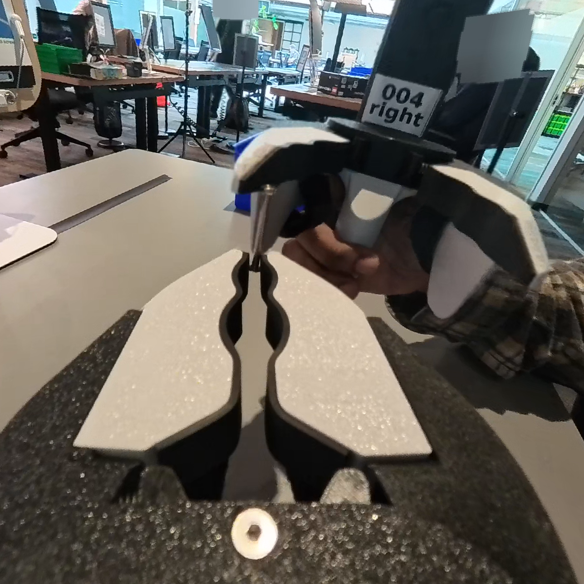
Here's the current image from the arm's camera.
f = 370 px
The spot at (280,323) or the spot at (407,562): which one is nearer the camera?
The spot at (407,562).
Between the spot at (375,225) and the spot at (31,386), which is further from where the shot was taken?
The spot at (31,386).
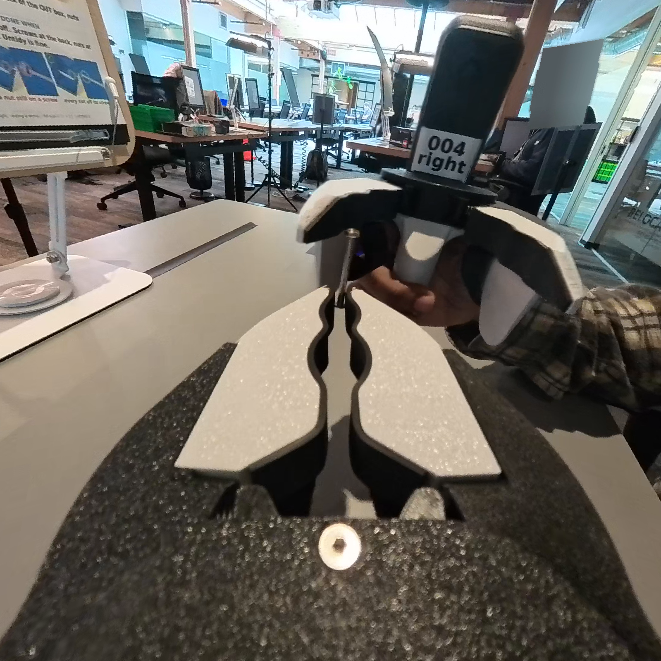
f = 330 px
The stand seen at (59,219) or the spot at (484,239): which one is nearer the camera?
The spot at (484,239).
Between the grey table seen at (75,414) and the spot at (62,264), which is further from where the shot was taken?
The spot at (62,264).
